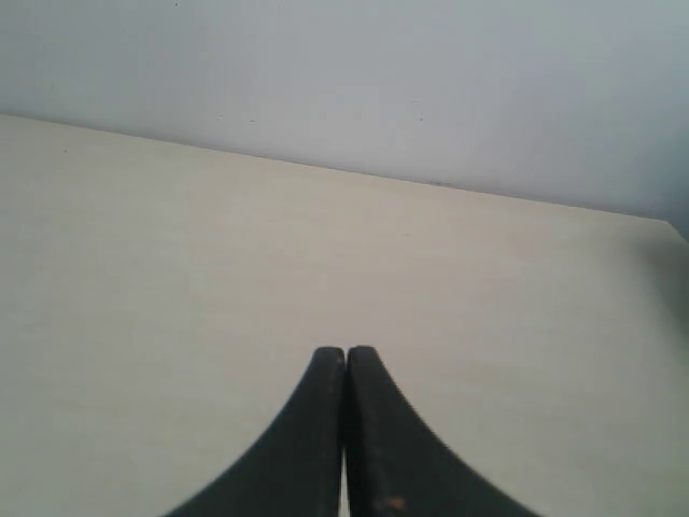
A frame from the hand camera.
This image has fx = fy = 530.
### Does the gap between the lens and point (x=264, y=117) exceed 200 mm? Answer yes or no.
Yes

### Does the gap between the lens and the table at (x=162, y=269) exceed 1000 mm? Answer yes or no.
No

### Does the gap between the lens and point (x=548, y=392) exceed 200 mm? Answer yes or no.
Yes

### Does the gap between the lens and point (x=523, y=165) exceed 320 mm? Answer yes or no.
Yes

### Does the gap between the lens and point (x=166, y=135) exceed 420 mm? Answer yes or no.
Yes

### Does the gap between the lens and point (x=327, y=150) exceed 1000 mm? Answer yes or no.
No

